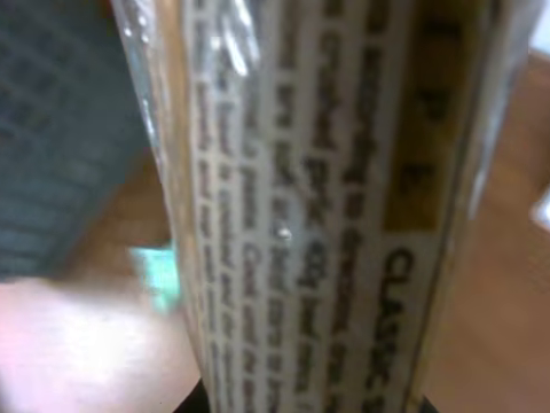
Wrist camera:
From where the camera sits, does the spot at (81, 94) lie nearer than the spot at (460, 395)?
Answer: No.
From where the camera sits, does the spot at (4, 125) lie nearer than the spot at (85, 263)?
Answer: Yes.
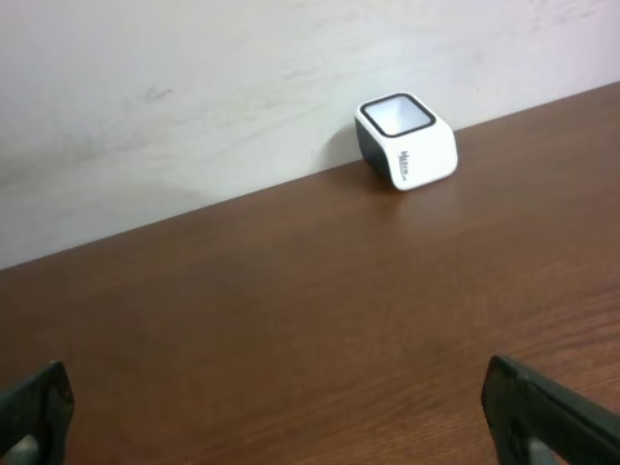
From where the camera sits, does the spot at (465, 78) lie nearer than the spot at (16, 348)?
Answer: No.
From where the camera sits, does the spot at (373, 167) lie nearer than the spot at (501, 251)?
Answer: No.
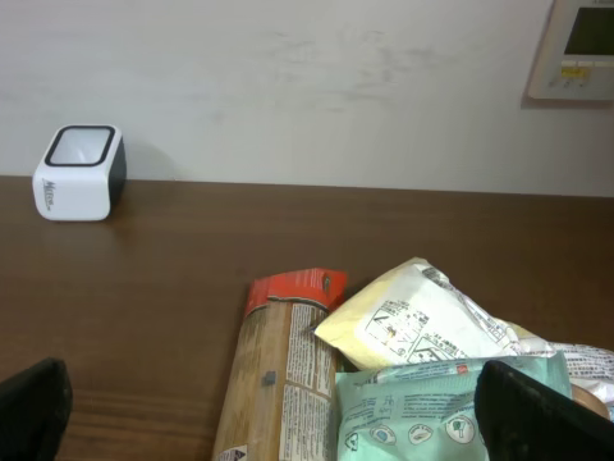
From where the camera sits, does the spot at (160, 246) lie nearer than the spot at (119, 297)?
Answer: No.
From where the camera sits, does the spot at (72, 263) lie nearer than the spot at (408, 133)?
Answer: Yes.
